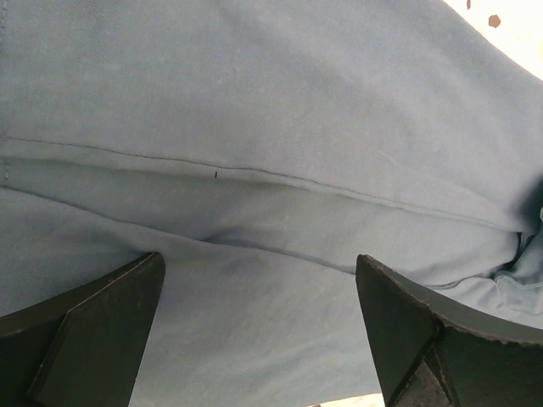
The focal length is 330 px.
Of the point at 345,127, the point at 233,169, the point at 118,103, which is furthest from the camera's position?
the point at 345,127

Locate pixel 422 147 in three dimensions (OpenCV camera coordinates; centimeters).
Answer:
(9.6, -3.9, 21.7)

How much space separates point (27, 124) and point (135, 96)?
3.9cm

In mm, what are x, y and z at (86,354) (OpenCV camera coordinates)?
(-50, 39, 87)

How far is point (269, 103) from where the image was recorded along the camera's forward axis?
15.9 cm

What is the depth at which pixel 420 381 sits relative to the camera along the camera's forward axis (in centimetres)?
8.4

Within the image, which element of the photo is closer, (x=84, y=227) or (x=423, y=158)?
(x=84, y=227)

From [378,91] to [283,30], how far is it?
0.067 meters

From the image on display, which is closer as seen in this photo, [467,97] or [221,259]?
[221,259]

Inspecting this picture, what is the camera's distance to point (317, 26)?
16.2 cm

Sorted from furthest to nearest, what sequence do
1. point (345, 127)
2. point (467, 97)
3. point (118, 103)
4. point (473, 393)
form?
point (467, 97)
point (345, 127)
point (118, 103)
point (473, 393)

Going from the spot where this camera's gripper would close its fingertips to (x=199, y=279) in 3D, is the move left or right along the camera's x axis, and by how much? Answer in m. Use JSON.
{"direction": "left", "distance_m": 0.030}

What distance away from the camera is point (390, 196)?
210mm

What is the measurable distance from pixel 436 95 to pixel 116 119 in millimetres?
189

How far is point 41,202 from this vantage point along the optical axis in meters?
0.125

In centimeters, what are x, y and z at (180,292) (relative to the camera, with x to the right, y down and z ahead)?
(-4.7, 4.2, 16.1)

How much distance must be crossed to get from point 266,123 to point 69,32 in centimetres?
8.5

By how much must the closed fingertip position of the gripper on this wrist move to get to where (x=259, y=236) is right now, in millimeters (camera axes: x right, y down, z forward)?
(-1, -8, 27)

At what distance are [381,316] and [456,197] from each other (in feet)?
0.563

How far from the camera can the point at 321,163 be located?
0.181m

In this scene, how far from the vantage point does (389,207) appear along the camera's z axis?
215 millimetres

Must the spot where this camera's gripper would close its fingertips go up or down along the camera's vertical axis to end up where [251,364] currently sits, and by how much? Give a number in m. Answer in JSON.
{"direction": "down", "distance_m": 0.067}

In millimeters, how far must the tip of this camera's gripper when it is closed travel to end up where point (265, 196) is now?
37

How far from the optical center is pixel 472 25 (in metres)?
0.215

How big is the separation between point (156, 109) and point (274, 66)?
5.9 centimetres

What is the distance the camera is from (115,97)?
0.129m

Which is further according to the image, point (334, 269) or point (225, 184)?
point (334, 269)
